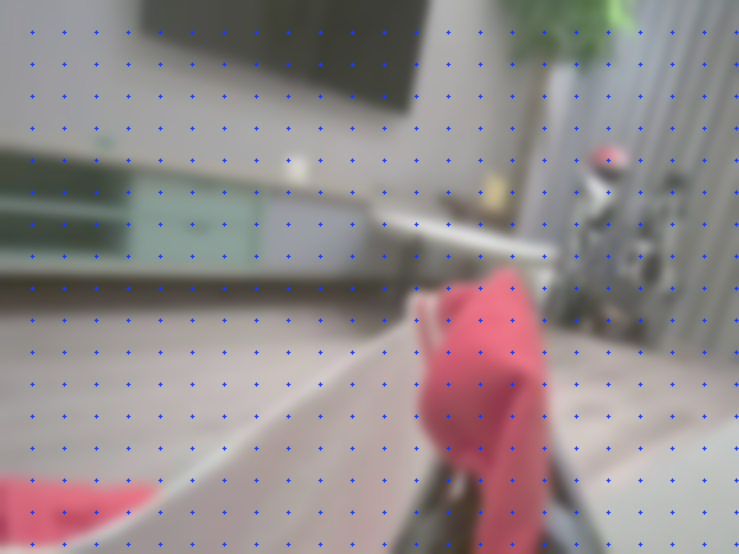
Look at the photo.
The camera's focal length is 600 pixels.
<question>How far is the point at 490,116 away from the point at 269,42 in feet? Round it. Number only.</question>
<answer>5</answer>
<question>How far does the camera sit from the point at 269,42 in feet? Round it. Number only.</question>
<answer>8</answer>
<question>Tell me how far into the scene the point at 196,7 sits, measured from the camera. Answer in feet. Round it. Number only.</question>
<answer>8</answer>
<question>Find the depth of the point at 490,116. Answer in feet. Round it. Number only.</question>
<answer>12</answer>
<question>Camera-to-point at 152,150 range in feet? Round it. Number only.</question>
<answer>8</answer>
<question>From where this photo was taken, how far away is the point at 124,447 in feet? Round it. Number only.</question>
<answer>4</answer>
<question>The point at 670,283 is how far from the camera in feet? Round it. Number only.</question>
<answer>10</answer>
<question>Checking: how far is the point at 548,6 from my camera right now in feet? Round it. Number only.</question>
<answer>10</answer>
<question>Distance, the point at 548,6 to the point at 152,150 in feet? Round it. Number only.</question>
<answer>7</answer>
